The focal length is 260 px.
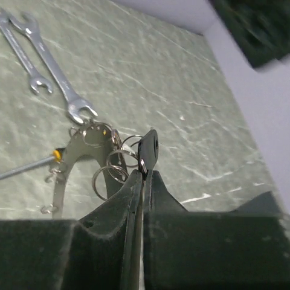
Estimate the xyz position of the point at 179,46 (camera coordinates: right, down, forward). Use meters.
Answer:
(0.095, -0.275, 0.722)

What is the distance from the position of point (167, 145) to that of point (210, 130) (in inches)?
6.25

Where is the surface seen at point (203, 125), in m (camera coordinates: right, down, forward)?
(0.139, -0.047, 0.618)

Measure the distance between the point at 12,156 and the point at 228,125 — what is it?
0.522 m

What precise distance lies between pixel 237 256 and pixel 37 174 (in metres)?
0.354

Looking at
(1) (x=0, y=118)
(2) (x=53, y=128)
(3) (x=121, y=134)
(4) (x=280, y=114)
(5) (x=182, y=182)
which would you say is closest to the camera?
(1) (x=0, y=118)

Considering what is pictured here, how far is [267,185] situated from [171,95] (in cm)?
34.1

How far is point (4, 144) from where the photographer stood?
1.127ft

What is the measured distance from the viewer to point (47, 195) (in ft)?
1.132

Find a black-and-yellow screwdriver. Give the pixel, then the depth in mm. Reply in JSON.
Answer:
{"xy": [13, 173], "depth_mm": 330}

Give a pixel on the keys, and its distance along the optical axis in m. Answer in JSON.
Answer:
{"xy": [148, 148], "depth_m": 0.156}

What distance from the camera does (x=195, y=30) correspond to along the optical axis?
0.860 meters

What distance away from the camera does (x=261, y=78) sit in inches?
28.29

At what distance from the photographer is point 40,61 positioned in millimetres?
433

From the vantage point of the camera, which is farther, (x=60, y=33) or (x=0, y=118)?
(x=60, y=33)

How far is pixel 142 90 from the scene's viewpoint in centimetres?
54.7

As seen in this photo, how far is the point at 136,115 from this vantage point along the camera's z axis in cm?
50.5

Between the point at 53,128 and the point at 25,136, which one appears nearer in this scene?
the point at 25,136

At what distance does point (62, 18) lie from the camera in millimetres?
509

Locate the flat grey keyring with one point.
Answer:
[66, 166]
